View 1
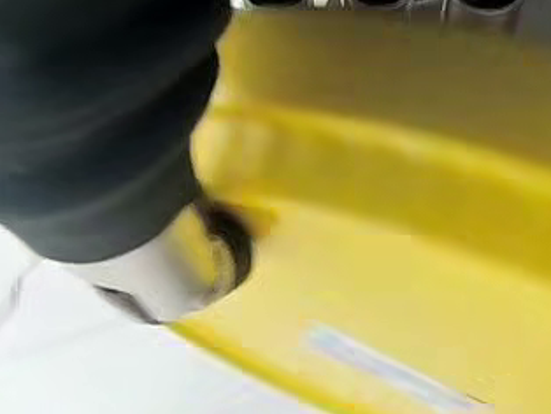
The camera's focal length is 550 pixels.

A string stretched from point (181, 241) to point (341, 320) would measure 0.063 meters.
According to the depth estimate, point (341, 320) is 0.142 meters from the camera.
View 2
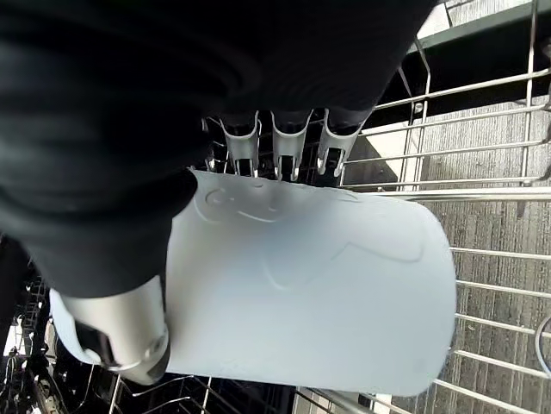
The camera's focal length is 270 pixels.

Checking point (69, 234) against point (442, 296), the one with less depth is point (69, 234).
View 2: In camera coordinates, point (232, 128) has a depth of 0.123 meters.
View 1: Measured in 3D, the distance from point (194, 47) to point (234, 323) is 0.131 meters.
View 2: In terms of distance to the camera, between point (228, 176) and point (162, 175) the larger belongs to point (228, 176).
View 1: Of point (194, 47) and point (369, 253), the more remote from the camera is point (369, 253).
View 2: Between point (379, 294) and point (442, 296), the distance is 0.026 meters.
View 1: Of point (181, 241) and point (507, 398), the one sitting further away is point (507, 398).
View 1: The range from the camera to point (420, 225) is 0.092 meters.
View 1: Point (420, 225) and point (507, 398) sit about 0.074 meters from each other.
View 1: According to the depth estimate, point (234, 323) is 0.183 meters from the camera.
